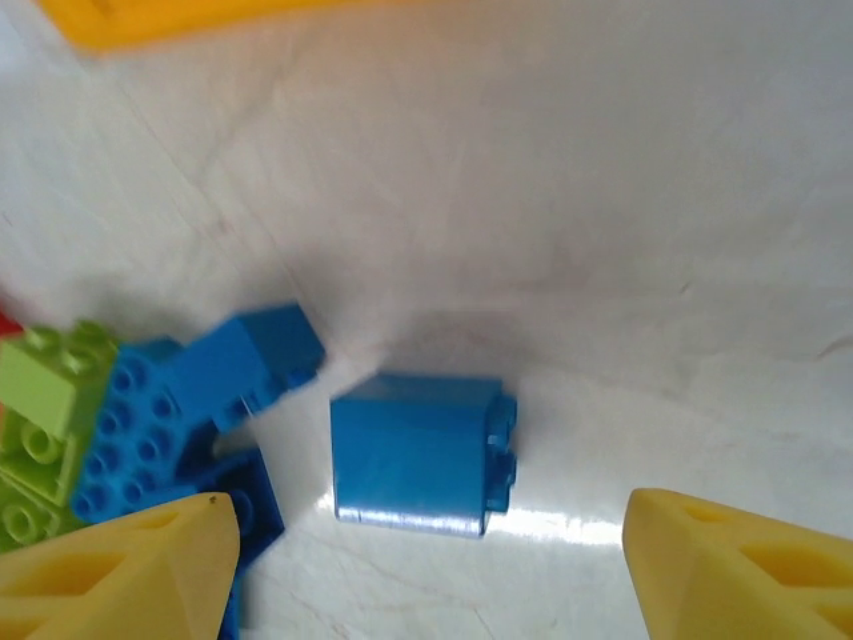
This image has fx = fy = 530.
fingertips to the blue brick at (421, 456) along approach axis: 1.1in
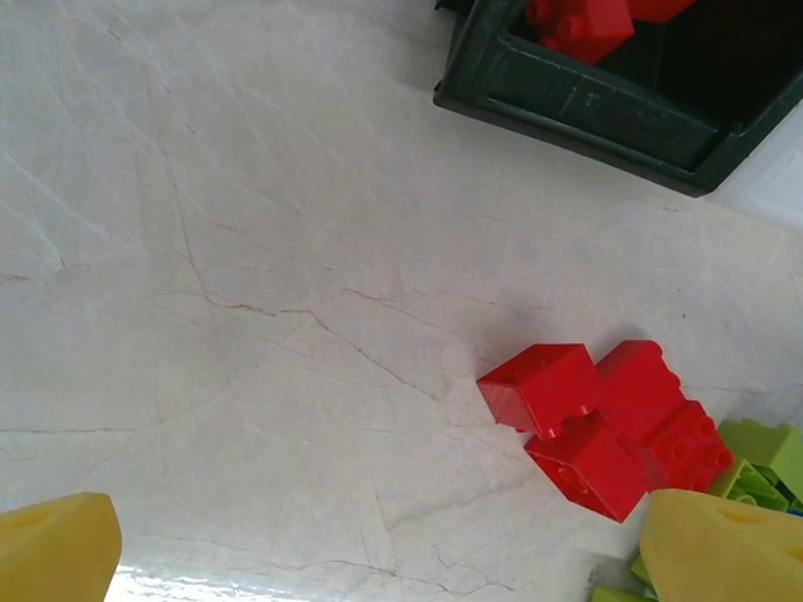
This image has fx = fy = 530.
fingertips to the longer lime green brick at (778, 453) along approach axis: 3.8in
